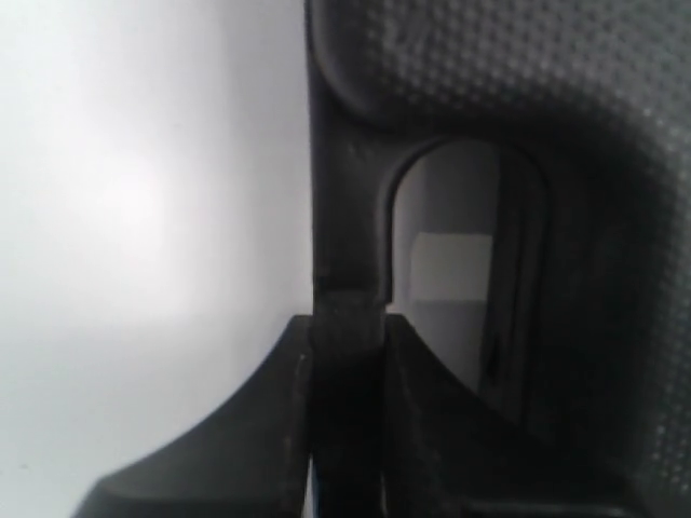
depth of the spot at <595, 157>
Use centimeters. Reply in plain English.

From the viewpoint of this photo, the spot at <595, 157> is 7.6 centimeters away.

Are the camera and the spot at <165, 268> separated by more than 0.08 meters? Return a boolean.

True

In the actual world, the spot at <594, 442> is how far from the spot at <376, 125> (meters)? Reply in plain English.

Measured point to point, the spot at <594, 442> and the spot at <376, 125> are 0.062 meters apart.

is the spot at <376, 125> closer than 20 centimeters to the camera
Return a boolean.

True

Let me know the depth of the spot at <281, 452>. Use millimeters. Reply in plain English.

Along the camera's viewing axis, the spot at <281, 452> is 64 millimeters out.

